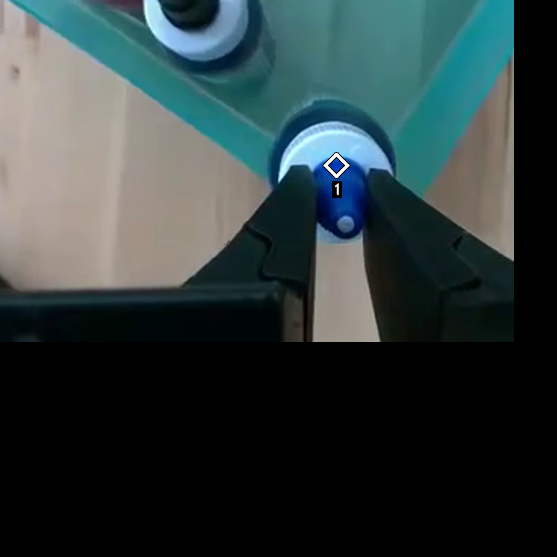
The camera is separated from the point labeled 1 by 11 cm.
